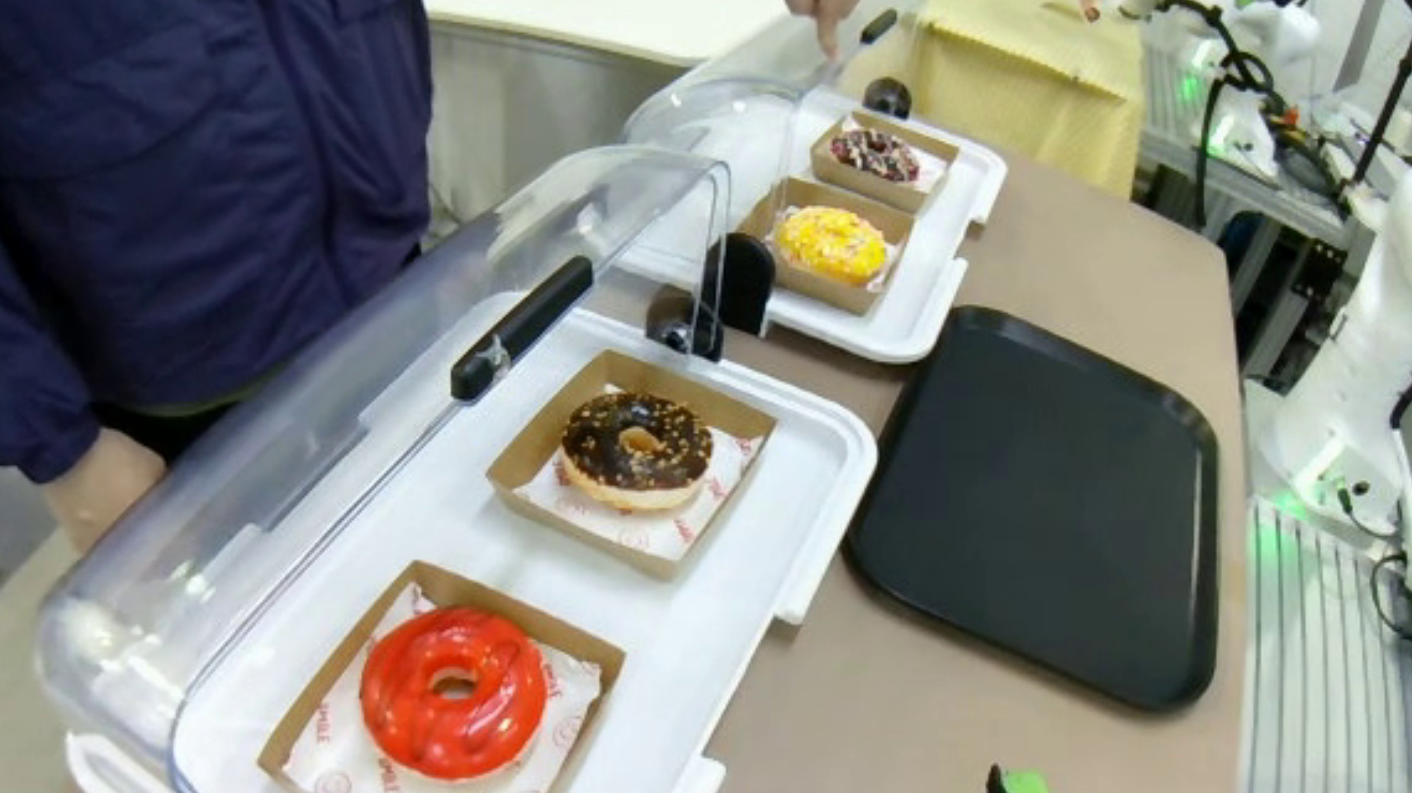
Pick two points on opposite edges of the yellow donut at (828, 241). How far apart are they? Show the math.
Real size: about 9.3 cm
Edges: (784, 223), (886, 262)
Apparent size = sqrt((886 - 784)^2 + (262 - 223)^2) = 109 px
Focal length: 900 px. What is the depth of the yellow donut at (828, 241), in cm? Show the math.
Distance = focal length * real size / apparent size = 900 * 9.3 / 109 = 76.8 cm
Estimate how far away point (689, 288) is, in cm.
63.9
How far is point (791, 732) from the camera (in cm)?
46.8
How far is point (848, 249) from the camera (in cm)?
71.9
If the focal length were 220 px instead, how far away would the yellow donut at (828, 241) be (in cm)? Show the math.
Distance = focal length * real size / apparent size = 220 * 9.3 / 109 = 18.8 cm
